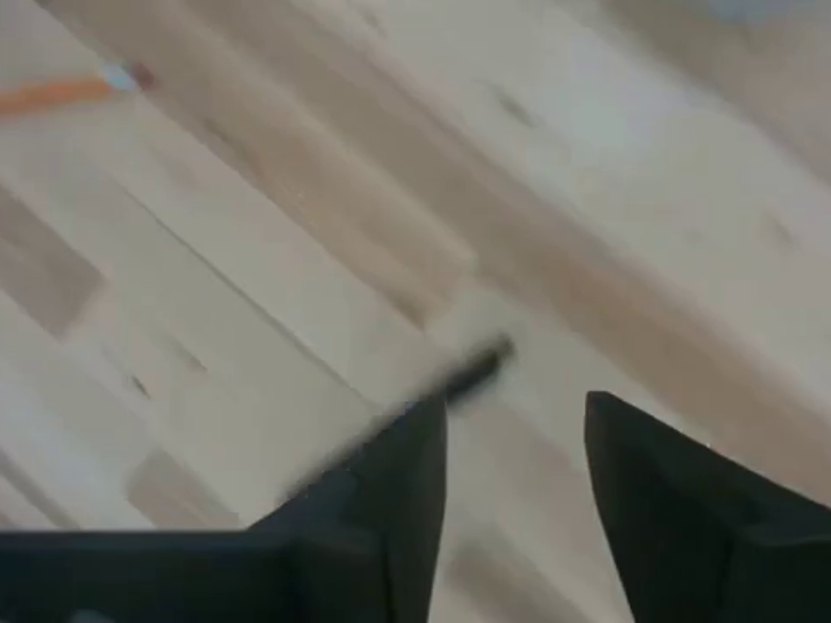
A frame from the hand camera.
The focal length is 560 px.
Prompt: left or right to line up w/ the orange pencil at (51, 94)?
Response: left

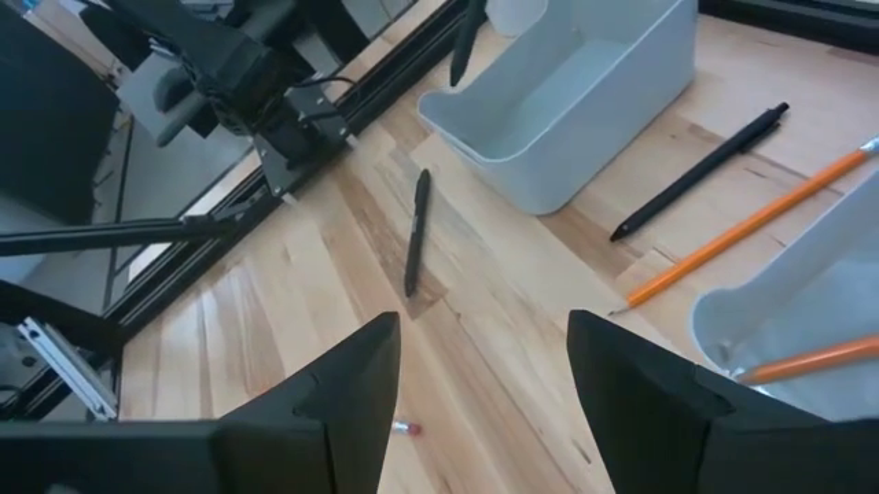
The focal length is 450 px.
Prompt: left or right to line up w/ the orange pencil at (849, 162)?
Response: right

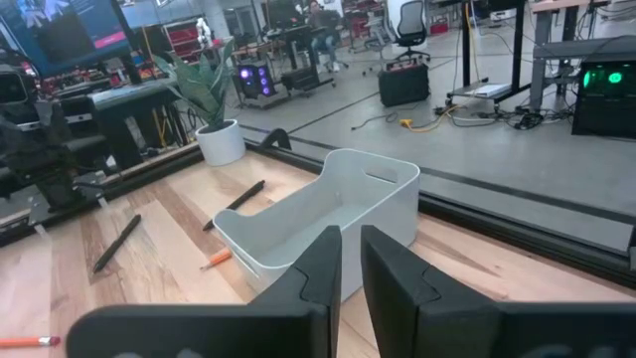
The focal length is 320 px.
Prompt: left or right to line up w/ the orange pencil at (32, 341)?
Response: left

